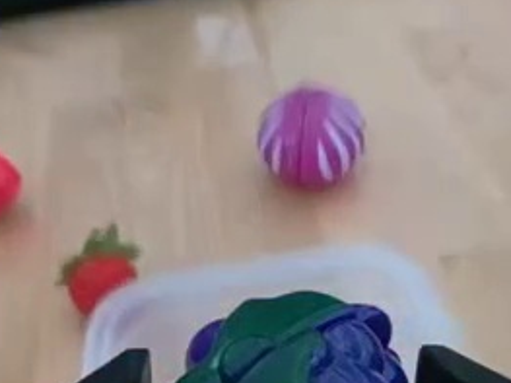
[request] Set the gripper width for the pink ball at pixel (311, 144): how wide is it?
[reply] That'd be about 5.1 cm.
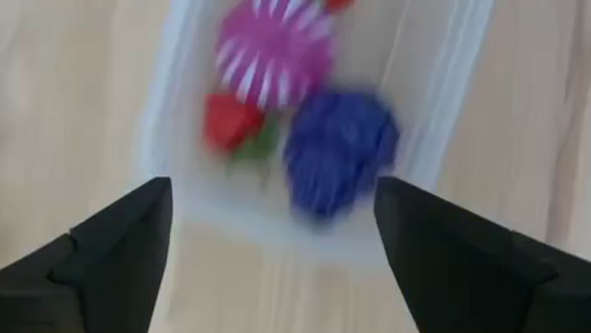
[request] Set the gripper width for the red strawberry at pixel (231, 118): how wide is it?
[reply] That'd be about 2.4 cm.
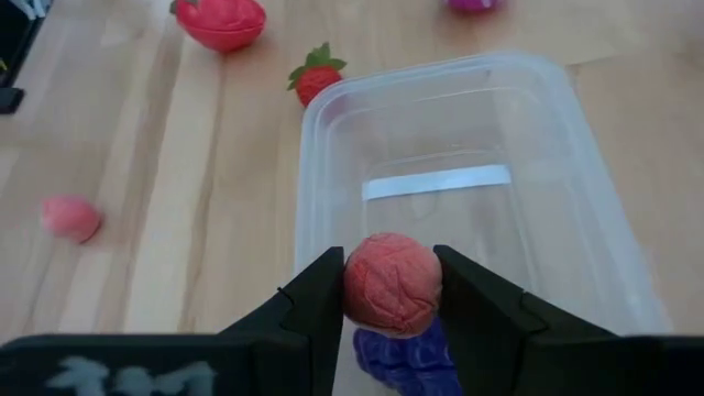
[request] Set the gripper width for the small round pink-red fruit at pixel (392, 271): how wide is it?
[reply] That'd be about 2.4 cm.
